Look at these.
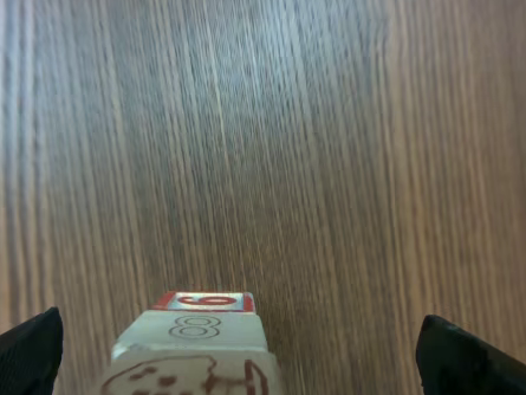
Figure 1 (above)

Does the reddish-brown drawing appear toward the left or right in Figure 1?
Left.
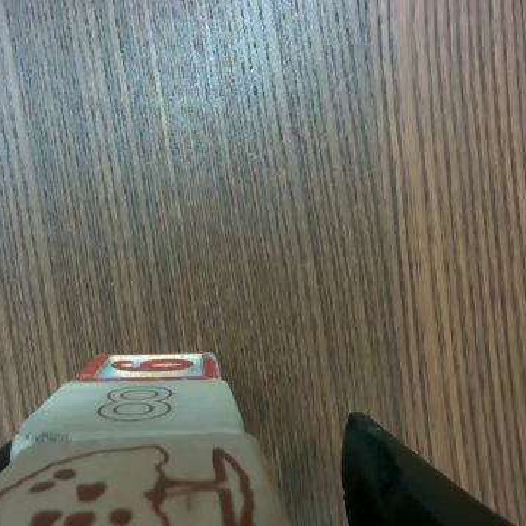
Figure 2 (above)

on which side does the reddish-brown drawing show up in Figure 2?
Left.
